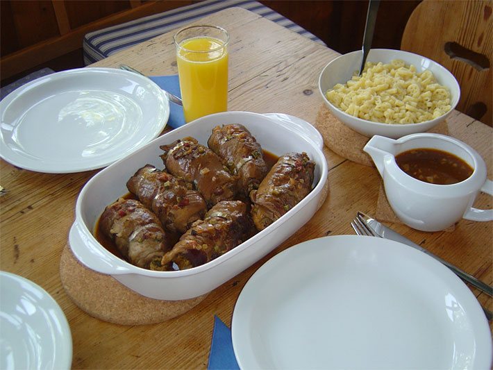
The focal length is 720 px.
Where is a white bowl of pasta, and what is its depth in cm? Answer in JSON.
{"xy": [388, 91], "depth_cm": 103.8}
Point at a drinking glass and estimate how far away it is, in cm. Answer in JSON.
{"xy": [203, 69], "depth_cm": 102.7}
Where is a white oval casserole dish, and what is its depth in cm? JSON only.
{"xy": [233, 259], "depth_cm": 79.3}
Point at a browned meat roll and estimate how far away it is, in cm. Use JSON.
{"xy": [210, 236], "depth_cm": 81.9}
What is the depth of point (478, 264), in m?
0.886
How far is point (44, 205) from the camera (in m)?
0.955
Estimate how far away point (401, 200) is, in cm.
89.4
